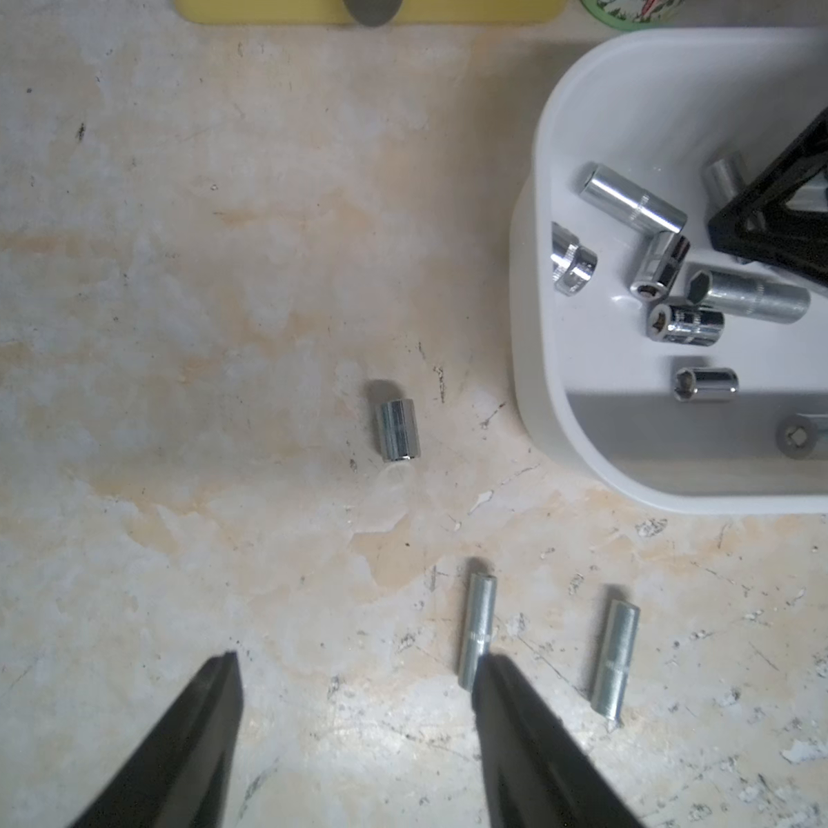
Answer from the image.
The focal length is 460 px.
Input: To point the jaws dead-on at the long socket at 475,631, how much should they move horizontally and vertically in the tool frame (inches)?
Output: 1.9 in to the right, then 3.3 in down.
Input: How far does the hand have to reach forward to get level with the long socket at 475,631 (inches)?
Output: Approximately 3.1 in.
